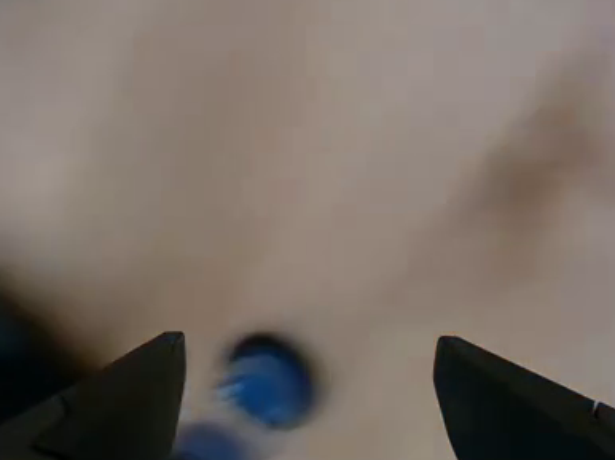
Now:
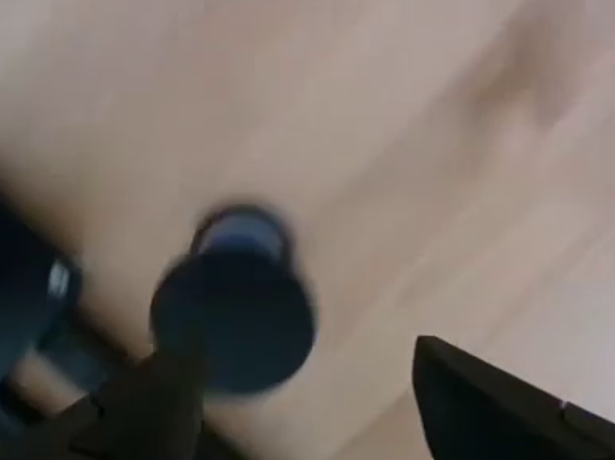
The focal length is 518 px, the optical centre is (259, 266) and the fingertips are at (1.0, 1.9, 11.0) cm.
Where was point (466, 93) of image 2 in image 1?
[498, 174]
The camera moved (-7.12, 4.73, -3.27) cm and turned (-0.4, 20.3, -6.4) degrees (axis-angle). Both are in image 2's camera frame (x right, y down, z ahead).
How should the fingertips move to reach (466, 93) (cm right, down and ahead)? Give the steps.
Same point in image 1: (498, 174)
Lens distortion: small
With the camera's turn undone = (498, 174) rotated by (0.4, -20.3, 6.4) degrees = (308, 194)
Parallax in x = 308 - 466 = -158 px
Pixels from centre = 308 - 259 = 49 px
Depth = (focal length * move right - pixels from centre * move ahead) / parallax = (518 * (-7.12) - 49 * (-3.27)) / (-158) = (-3688.16 - (-160.23)) / (-158) = -3527.93 / (-158) = 22.3 cm
Right of the camera = (x - centre x) * depth / focal length = (466 - 259) * 22.3 / 518 = 8.9 cm
Down from the camera = (y - centre y) * depth / focal length = (93 - 266) * 22.3 / 518 = -7.4 cm
Offset = (right, down, depth) - fingertips = (8.9, -7.4, 22.3) - (1.0, 1.9, 11.0) = (7.9, -9.3, 11.3) cm
Between the fingers? no
